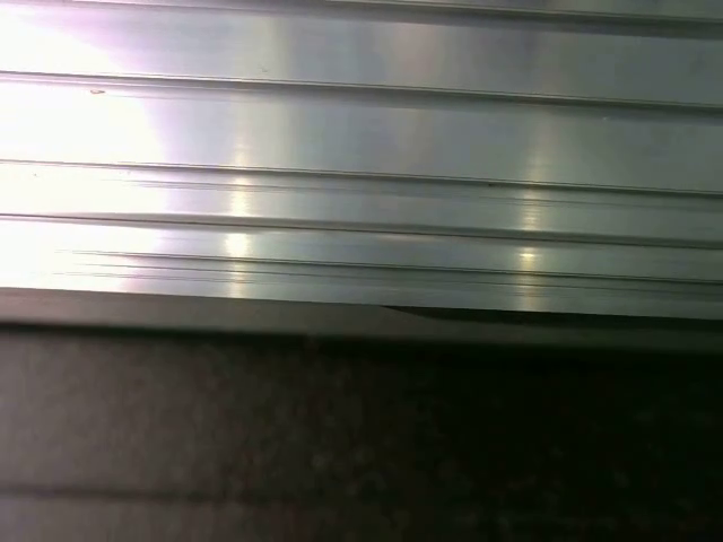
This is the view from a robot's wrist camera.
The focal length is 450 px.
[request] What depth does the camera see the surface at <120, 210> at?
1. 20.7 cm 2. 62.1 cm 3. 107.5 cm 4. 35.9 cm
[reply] 1
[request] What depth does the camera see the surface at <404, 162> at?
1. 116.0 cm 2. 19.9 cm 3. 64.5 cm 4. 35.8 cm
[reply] 2
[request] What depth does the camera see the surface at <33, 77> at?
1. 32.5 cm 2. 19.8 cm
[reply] 2
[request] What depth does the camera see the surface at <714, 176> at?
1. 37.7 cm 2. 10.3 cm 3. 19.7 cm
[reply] 3
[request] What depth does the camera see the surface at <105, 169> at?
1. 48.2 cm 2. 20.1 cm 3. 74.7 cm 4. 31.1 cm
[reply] 2
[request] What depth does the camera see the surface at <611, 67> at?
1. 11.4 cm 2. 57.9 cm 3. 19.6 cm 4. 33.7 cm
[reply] 3
